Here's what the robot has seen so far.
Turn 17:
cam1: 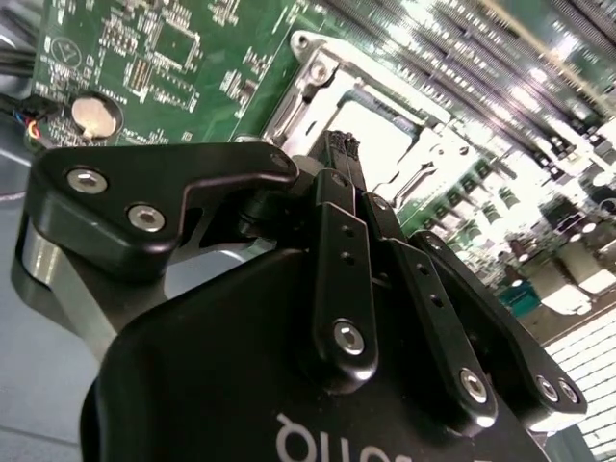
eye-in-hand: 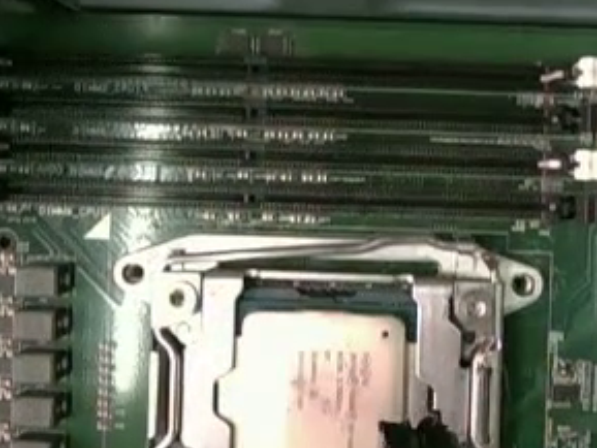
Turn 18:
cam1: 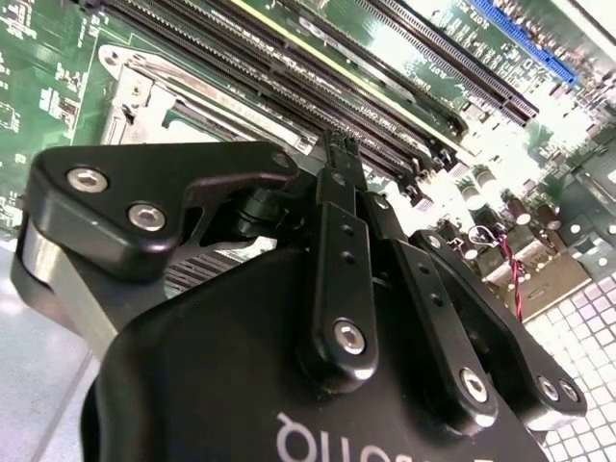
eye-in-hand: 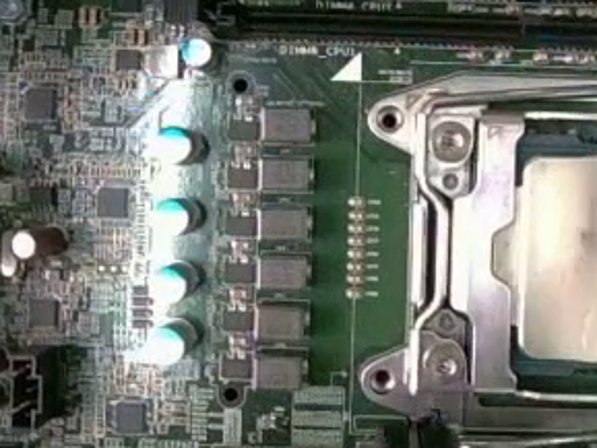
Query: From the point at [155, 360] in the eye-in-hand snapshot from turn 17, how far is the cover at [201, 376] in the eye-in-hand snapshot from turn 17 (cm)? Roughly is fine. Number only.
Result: 1
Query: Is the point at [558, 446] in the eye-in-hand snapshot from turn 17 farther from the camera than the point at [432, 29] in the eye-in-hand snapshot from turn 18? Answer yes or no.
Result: yes
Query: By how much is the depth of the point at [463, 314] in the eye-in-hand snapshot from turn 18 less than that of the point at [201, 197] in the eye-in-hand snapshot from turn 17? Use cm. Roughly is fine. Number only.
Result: 3
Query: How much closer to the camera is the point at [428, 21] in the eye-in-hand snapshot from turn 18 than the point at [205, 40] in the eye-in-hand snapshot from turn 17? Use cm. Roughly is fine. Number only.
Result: 3
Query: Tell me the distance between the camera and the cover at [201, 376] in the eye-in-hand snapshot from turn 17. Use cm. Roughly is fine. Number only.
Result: 20
